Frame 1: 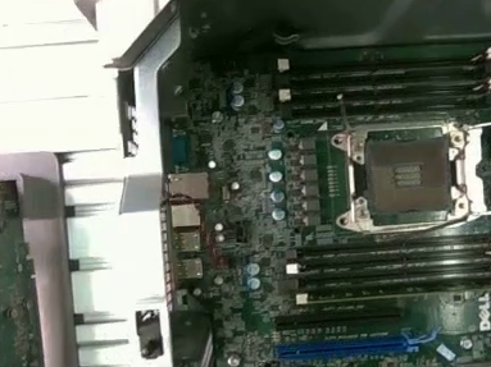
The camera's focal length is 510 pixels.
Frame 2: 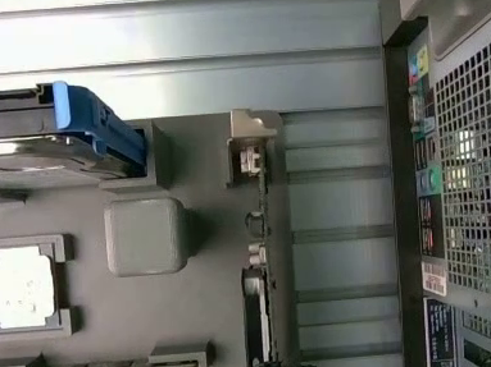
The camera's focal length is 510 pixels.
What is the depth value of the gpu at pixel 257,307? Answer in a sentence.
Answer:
From where the picture was taken, the gpu at pixel 257,307 is about 24.9 cm away.
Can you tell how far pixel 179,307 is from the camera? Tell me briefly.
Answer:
The range from the camera to pixel 179,307 is 32.4 cm.
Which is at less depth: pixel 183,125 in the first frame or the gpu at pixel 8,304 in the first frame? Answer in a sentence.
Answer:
Of pixel 183,125 in the first frame and the gpu at pixel 8,304 in the first frame, the lower depth value goes to the gpu at pixel 8,304 in the first frame.
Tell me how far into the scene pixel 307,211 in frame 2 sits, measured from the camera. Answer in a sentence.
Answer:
Pixel 307,211 in frame 2 appears at a camera distance of 33.2 cm.
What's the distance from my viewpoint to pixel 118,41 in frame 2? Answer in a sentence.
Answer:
Seen from the camera, pixel 118,41 in frame 2 lies at a depth of 34.4 cm.
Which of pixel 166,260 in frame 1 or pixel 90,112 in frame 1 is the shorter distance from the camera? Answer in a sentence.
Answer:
Pixel 166,260 in frame 1 and pixel 90,112 in frame 1 differ in depth, and the closer of them is pixel 166,260 in frame 1.
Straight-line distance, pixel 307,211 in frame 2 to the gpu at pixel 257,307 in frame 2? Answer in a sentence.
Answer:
The vector from pixel 307,211 in frame 2 to the gpu at pixel 257,307 in frame 2 has a length of 10.0 cm.
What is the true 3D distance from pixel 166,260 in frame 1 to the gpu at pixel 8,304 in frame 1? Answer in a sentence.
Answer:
Going straight from pixel 166,260 in frame 1 to the gpu at pixel 8,304 in frame 1 covers 15.6 cm.
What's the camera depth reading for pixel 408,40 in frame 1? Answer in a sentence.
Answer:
Seen from the camera, pixel 408,40 in frame 1 lies at a depth of 35.1 cm.
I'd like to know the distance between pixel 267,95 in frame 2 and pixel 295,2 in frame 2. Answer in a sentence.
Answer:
The direct distance between pixel 267,95 in frame 2 and pixel 295,2 in frame 2 works out to 6.3 cm.
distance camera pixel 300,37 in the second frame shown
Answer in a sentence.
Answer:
Seen from the camera, pixel 300,37 in the second frame shown lies at a depth of 34.0 cm.
